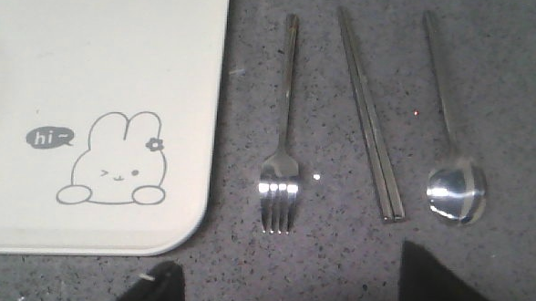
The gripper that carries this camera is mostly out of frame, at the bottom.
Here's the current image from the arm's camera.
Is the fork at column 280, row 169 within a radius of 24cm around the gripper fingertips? Yep
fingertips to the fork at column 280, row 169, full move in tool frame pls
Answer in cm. Measured from the fingertips in the gripper's frame, the fork at column 280, row 169 lies 0.8cm to the left, 3.3cm down and 17.6cm forward.
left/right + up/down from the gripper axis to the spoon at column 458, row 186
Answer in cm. The in-plane displacement from the gripper axis to the spoon at column 458, row 186 amounts to 10.6cm to the right and 4.2cm down.
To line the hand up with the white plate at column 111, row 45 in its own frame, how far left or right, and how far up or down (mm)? It's 138mm to the left and 37mm up in the gripper's frame.
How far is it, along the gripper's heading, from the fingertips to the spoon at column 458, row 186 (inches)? 6.6in along the approach axis.
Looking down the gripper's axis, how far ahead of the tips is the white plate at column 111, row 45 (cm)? Close to 25.7cm.
